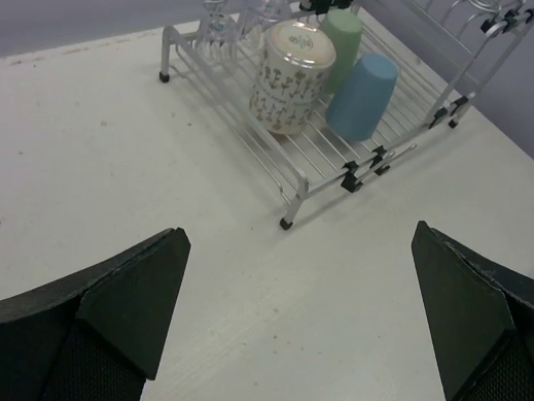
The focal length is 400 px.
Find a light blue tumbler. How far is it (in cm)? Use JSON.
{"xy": [356, 109], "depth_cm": 54.4}
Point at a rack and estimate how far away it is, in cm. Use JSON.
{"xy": [416, 99], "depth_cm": 76.8}
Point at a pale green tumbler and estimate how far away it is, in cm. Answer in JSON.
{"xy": [343, 27], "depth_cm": 54.9}
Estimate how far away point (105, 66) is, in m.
0.579
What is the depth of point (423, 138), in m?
0.710
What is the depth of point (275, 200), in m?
0.535
